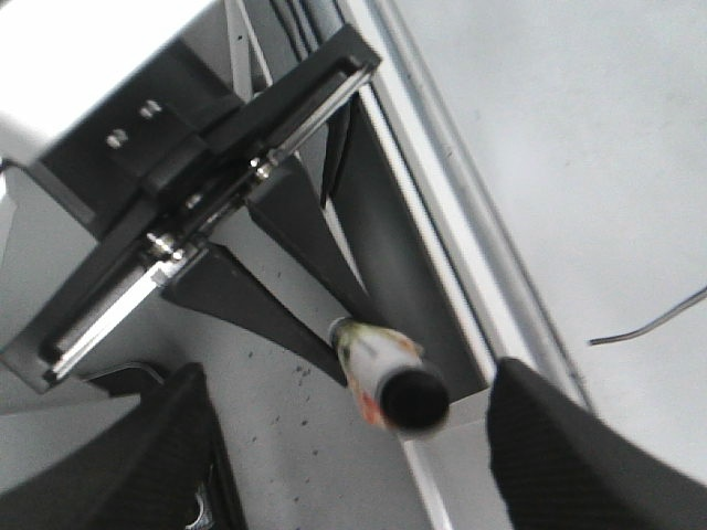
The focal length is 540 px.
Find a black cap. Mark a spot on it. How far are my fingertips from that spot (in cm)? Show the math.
Where the fingertips would meet: at (360, 400), depth ≈ 11.7 cm
Black cap: at (413, 398), depth ≈ 12.9 cm
Ahead = object depth - fingertip depth = 12.9 - 11.7 = 1.2 cm
Right of the fingertips ≈ 1.3 cm
Down from the fingertips ≈ 0.3 cm
Straight-line distance = √(ahead² + right² + down²) = √(1.2² + 1.3² + 0.3²) = 1.8 cm
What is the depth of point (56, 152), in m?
0.162
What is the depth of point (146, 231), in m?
0.169
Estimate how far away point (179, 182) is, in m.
0.159
